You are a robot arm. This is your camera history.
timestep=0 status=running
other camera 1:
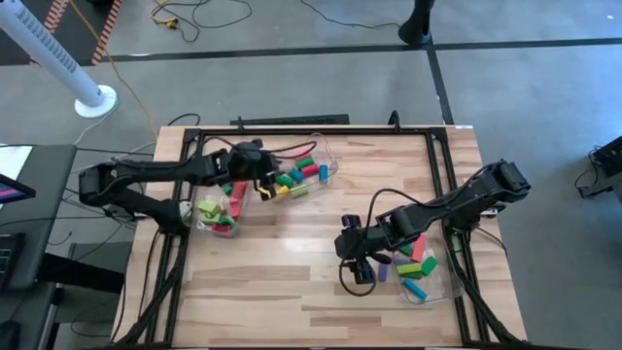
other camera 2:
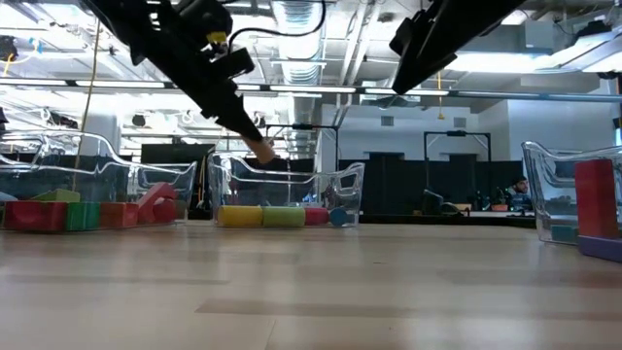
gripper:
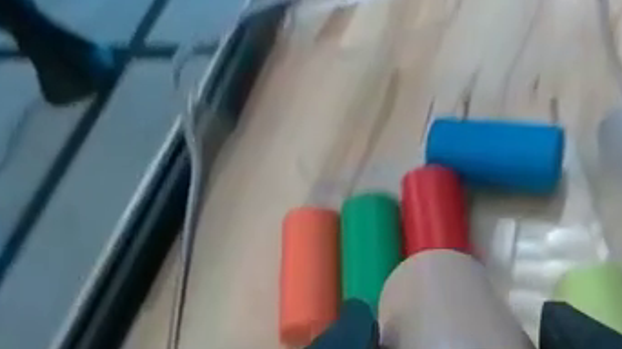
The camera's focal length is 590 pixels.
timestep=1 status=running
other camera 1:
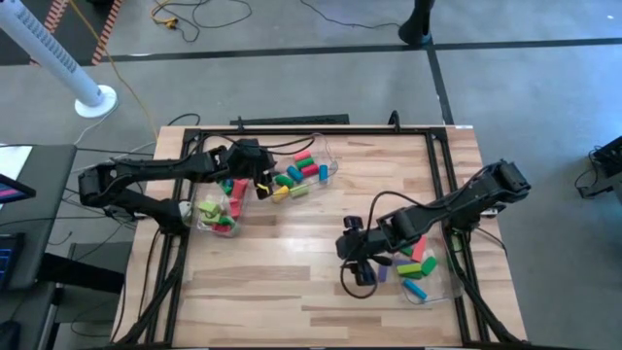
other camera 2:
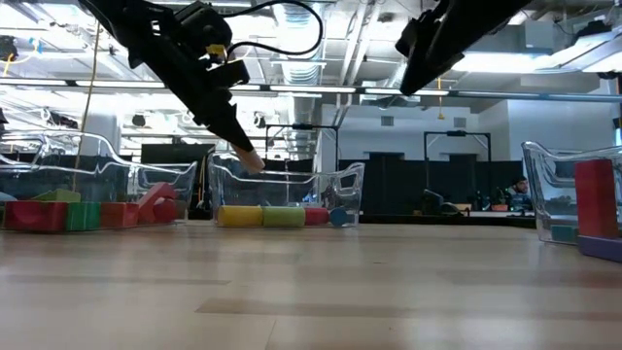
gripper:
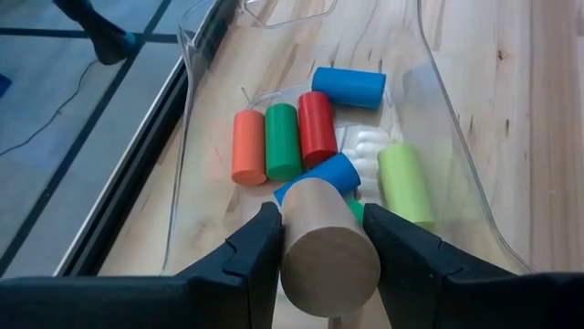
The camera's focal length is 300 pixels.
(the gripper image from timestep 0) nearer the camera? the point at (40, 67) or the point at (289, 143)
The point at (289, 143).
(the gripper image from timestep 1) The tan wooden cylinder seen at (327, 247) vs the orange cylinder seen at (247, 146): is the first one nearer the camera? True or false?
True.
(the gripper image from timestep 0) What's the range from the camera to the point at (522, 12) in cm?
About 35.0 cm.
